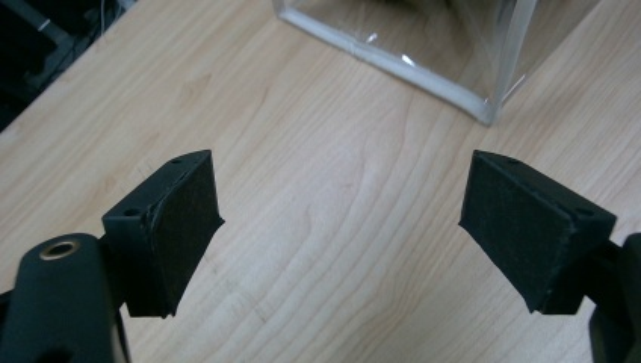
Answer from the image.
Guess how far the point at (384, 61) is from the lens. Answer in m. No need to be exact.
0.23 meters
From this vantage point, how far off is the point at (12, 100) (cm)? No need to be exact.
115 centimeters
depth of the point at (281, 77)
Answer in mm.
255 millimeters
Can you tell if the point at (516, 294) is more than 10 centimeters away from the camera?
yep
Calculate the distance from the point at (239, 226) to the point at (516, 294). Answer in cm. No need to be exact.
16 centimeters
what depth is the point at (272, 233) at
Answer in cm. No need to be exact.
21 centimeters
